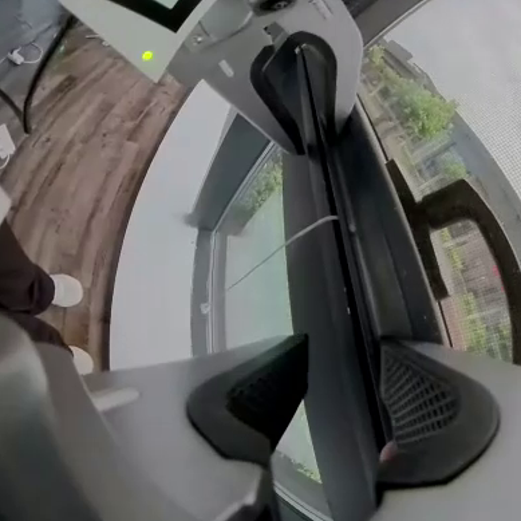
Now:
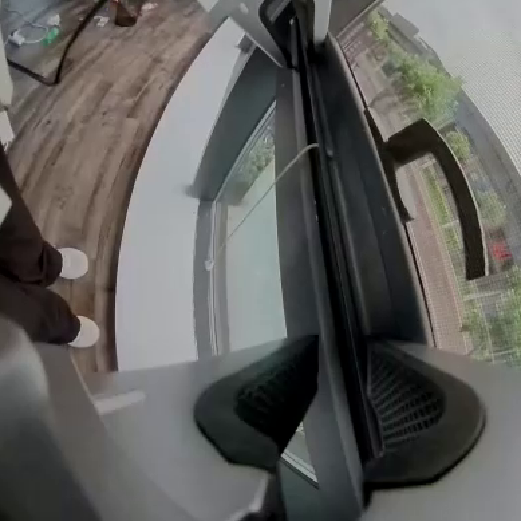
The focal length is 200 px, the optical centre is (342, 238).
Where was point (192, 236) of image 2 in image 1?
[190, 267]
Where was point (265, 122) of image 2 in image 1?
[269, 153]
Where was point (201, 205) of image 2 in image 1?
[200, 235]
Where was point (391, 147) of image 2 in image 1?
[424, 211]
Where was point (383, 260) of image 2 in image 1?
moved
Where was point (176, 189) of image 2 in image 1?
[174, 217]
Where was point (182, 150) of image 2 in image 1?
[182, 177]
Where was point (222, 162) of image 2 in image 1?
[223, 192]
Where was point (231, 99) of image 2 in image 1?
[232, 130]
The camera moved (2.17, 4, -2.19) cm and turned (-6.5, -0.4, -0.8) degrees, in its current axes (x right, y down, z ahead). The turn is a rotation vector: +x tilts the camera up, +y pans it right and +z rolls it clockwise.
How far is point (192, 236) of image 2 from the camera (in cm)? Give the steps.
Same point in image 1: (190, 267)
Lens distortion: too large to triangulate
Depth ≈ 79.0 cm
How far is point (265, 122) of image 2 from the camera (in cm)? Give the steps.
Same point in image 1: (269, 153)
Lens distortion: too large to triangulate
Depth ≈ 56.2 cm
